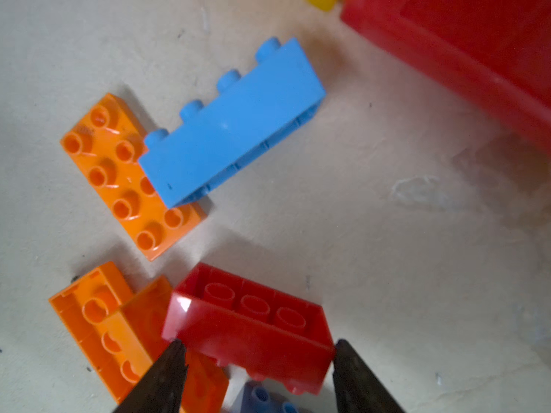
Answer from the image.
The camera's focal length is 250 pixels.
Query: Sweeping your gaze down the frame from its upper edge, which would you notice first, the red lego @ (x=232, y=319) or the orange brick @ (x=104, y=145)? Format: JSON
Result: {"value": "the orange brick"}
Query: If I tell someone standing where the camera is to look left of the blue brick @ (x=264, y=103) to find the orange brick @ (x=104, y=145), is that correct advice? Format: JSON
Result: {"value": "yes"}
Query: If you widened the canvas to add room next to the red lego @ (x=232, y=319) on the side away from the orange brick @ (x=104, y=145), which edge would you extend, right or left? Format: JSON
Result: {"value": "right"}
